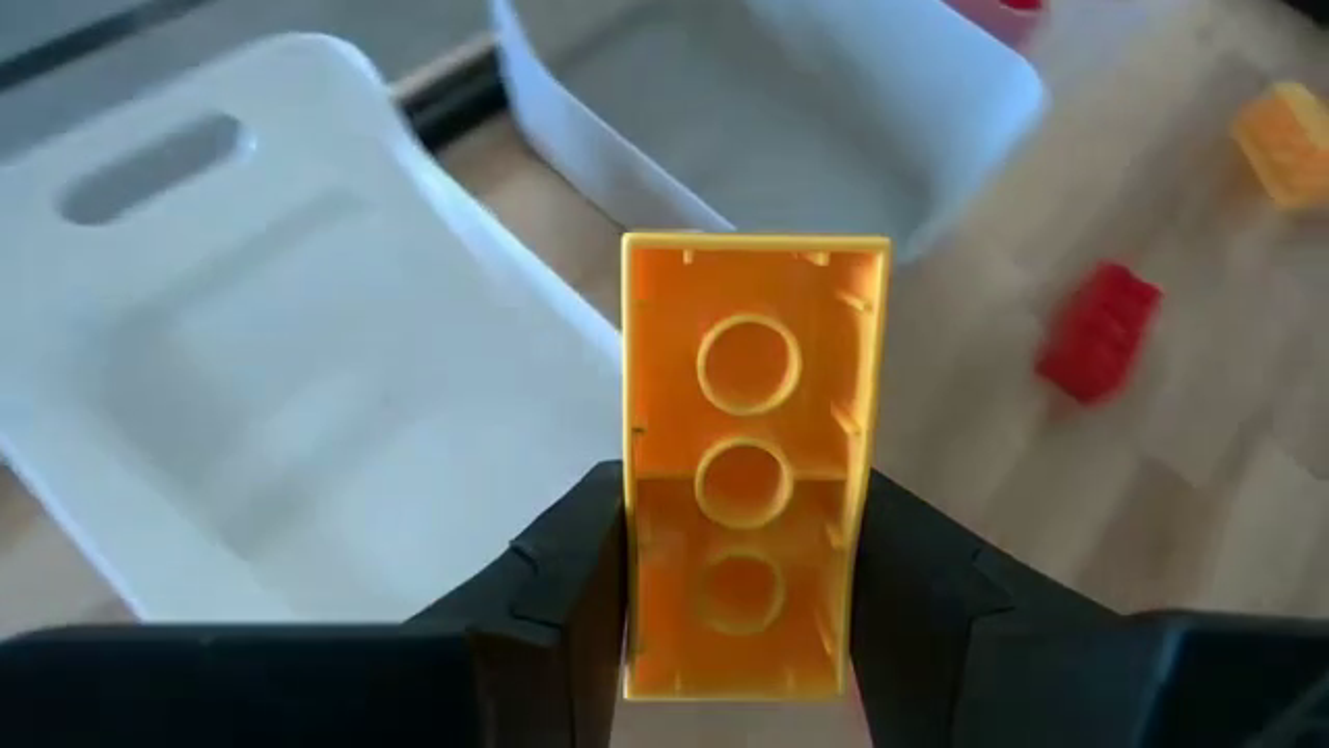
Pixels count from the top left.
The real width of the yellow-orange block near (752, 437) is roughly 3.1 centimeters.
